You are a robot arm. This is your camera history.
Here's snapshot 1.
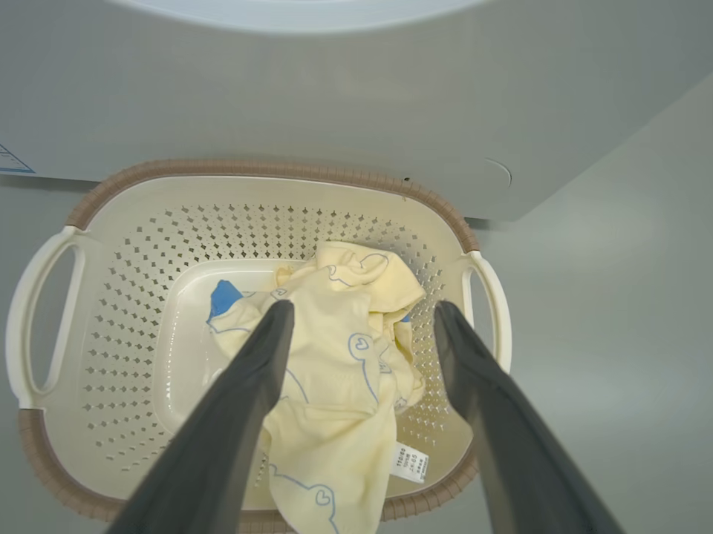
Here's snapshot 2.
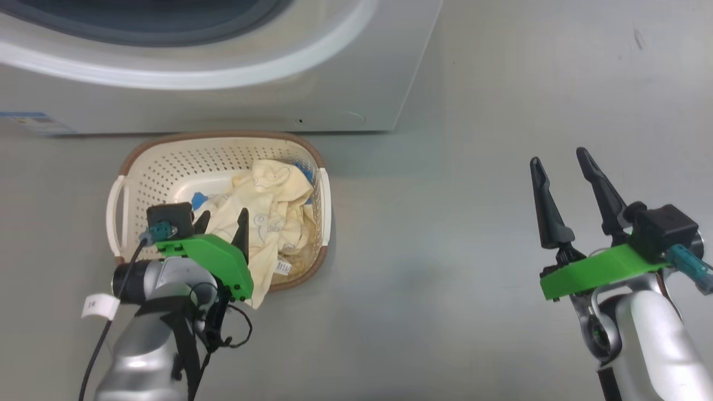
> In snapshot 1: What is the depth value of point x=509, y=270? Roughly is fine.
0.44m
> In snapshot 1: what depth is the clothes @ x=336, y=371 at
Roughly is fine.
0.22m
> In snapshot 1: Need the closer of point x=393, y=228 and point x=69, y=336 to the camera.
point x=69, y=336
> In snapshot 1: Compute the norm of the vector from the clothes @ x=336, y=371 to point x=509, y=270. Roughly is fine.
0.30m
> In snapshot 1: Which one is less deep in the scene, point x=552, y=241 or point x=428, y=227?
point x=428, y=227
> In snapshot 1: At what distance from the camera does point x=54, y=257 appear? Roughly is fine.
0.22m
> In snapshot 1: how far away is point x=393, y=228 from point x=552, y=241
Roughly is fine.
0.26m
